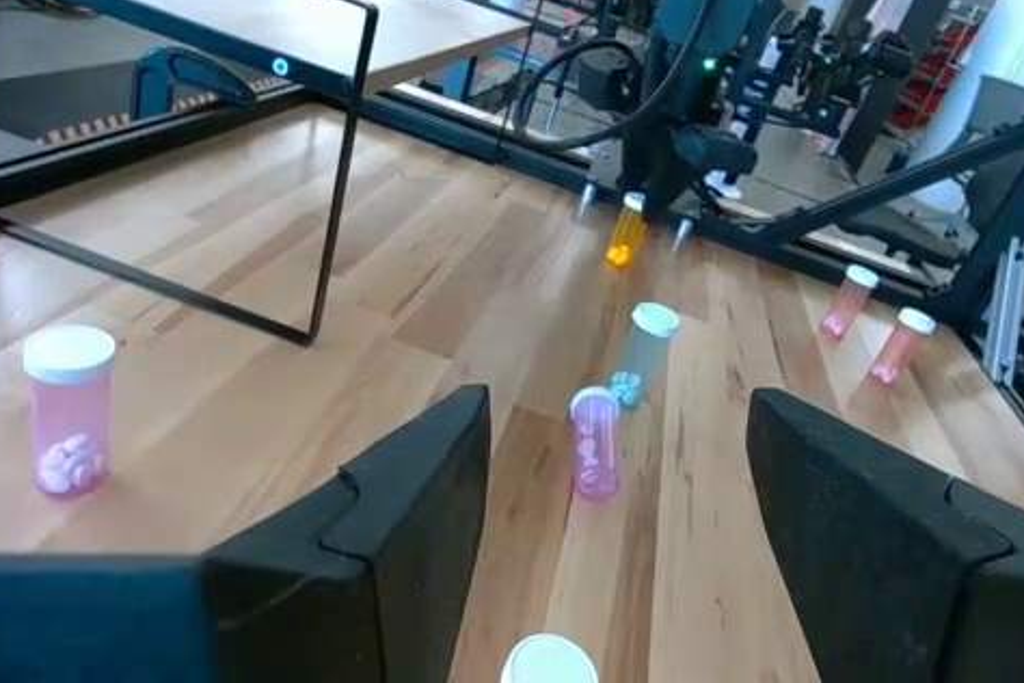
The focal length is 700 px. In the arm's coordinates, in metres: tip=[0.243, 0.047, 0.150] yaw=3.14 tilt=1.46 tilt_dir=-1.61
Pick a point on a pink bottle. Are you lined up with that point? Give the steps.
Pink bottle: pixel (68, 355)
Spot straight below the gripper: below the image
Offset right in the image: about -0.155 m
Offset up in the image: about 0.111 m
Image right, in the arm's axes = (cos(yaw), sin(yaw)) = (cos(3.14), sin(3.14)) = (-1.000, 0.002)
Image up, in the arm's axes = (-sin(yaw), cos(yaw)) = (-0.002, -1.000)
Move = offset right * image right + offset up * image up = -0.155 * (-1.000, 0.002) + 0.111 * (-0.002, -1.000) = (0.155, -0.111) m
Target = tip + move = (0.243, 0.047) + (0.155, -0.111) = (0.398, -0.064) m
Length of the move = sqrt(0.155^2 + (-0.111)^2) = 0.191 m
Lined up (within 0.02 m)? 0.191 >= 0.02, so no
